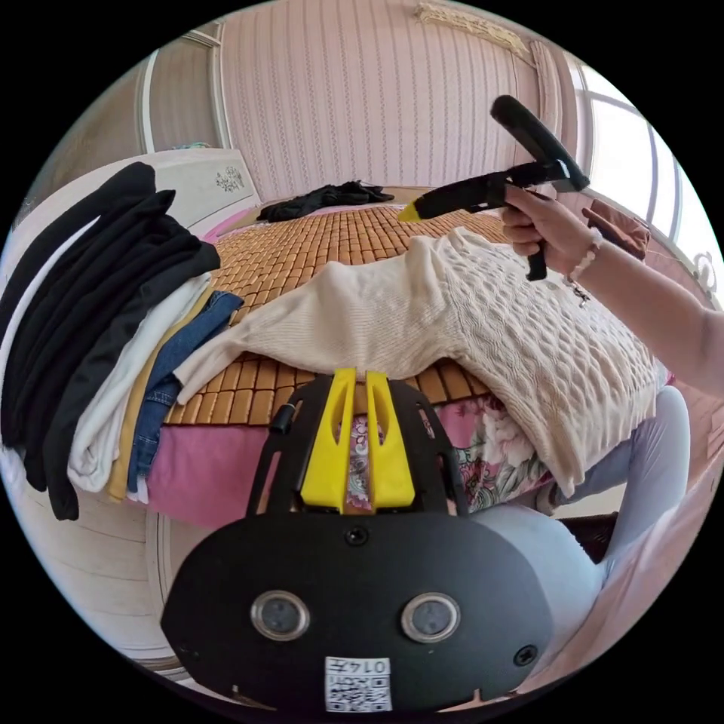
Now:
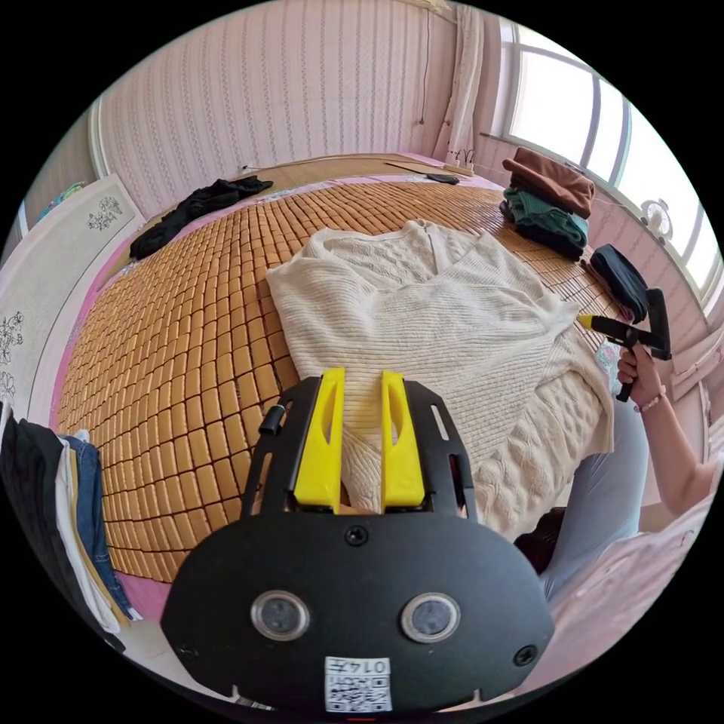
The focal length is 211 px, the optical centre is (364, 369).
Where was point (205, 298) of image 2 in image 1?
[372, 245]
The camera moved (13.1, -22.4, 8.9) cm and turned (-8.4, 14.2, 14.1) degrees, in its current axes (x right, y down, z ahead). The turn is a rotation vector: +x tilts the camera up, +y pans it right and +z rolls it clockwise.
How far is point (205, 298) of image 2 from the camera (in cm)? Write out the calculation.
In image 1: (372, 245)
Lens distortion: too large to triangulate
Depth by eye ≈ 32.8 cm
